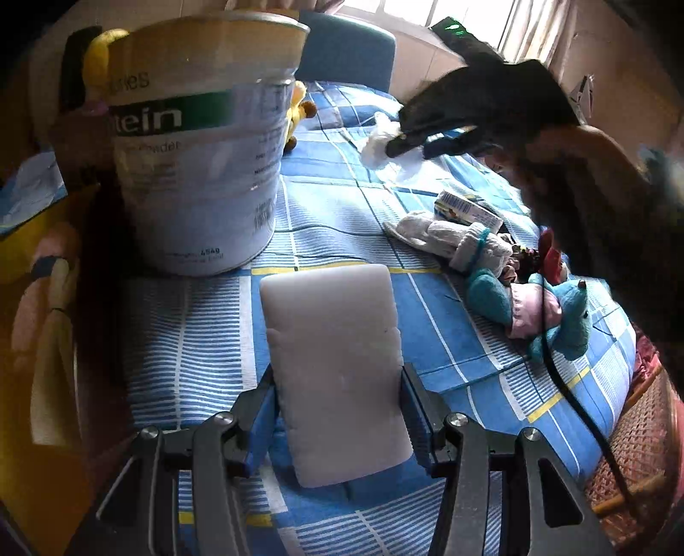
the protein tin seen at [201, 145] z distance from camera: 3.9 inches
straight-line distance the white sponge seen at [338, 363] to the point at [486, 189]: 19.9 inches
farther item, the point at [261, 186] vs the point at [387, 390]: the point at [261, 186]
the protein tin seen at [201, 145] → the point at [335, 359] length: 4.7 inches
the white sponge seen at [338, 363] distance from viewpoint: 4.0 inches
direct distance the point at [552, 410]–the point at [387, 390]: 6.9 inches
